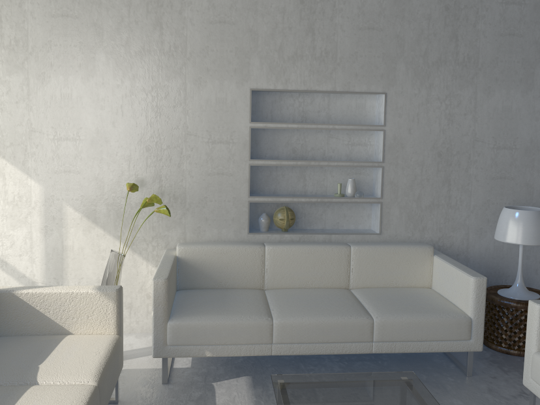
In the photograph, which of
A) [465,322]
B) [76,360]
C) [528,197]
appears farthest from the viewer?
[528,197]

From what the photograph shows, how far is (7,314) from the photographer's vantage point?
2.87 metres

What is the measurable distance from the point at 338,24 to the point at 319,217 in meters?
1.36

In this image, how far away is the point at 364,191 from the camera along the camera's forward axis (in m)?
4.23

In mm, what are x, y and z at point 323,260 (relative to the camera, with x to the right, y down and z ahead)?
(353, 380, 3791)

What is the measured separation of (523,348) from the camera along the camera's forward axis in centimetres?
368

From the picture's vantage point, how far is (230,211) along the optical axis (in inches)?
155

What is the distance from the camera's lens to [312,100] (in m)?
4.11

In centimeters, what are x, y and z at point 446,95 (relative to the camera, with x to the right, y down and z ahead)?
(122, -74, 397)

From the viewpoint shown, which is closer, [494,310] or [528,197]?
[494,310]

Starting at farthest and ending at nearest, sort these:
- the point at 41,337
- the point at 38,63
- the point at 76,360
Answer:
1. the point at 38,63
2. the point at 41,337
3. the point at 76,360

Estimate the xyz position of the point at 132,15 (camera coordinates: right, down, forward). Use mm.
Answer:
(-890, -1209, 3725)

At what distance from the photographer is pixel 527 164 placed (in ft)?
13.4

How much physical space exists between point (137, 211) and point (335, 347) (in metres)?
1.43

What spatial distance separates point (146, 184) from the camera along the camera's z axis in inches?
152

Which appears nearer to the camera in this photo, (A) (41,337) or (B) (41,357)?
(B) (41,357)

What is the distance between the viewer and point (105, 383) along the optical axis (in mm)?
2466

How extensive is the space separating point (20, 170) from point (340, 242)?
2183mm

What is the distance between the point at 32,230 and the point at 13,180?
1.13 feet

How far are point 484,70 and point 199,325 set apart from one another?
259 cm

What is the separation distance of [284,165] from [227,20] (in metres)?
1.03

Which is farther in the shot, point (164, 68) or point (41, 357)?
point (164, 68)

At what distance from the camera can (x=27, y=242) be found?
384 cm
